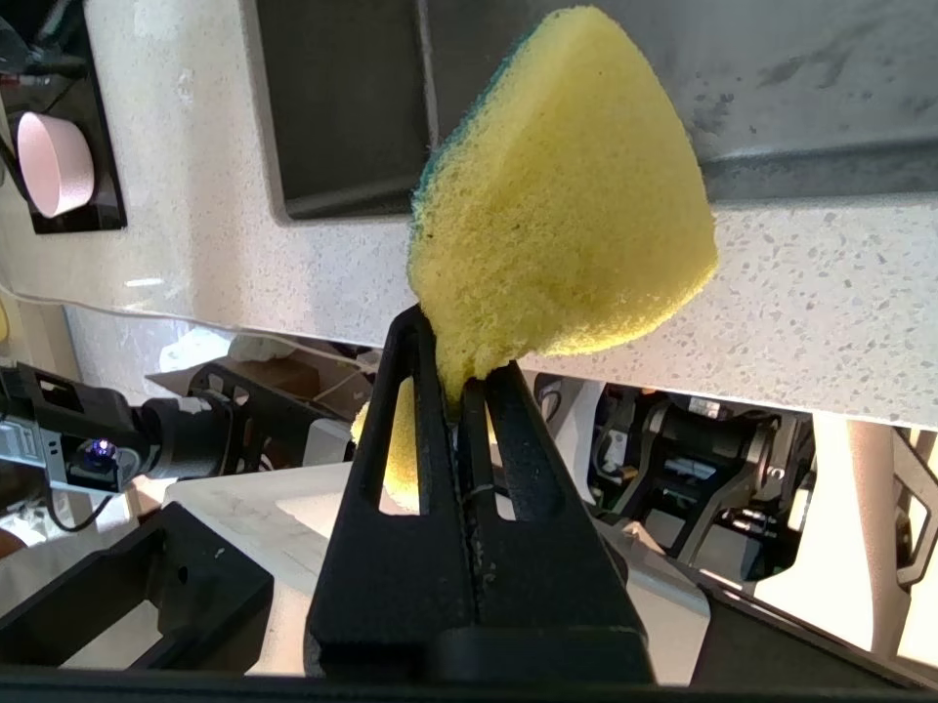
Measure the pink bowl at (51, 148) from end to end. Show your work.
Actual span ≈ 11.8 cm
Edges: (41, 114), (70, 210)
Span in pixels = √((70 − 41)² + (210 − 114)²) = 100 px
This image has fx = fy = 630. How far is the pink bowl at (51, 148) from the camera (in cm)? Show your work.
Distance from the camera = focal length × actual span / span in pixels = 630 × 11.8 / 100 = 74.3 cm
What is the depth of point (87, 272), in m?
0.896
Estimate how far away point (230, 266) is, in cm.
63.4
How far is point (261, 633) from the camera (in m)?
0.299
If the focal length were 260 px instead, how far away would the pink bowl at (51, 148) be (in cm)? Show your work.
Distance from the camera = focal length × actual span / span in pixels = 260 × 11.8 / 100 = 30.7 cm
